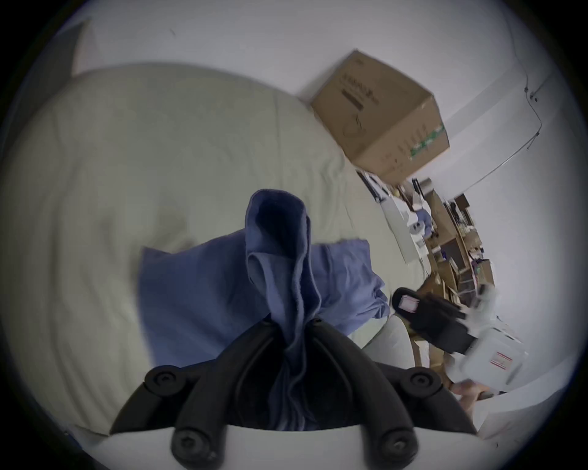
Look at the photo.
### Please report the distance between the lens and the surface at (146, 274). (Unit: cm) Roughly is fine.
The surface at (146, 274) sits about 15cm away.

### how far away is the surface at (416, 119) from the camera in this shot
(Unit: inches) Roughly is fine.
It's about 19in away.

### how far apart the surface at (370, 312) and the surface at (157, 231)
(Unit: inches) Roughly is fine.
They're about 15in apart.

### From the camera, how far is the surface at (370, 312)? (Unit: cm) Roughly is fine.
Around 31cm.

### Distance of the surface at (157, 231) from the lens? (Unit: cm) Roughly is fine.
Somewhere near 18cm.

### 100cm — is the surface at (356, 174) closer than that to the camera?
yes

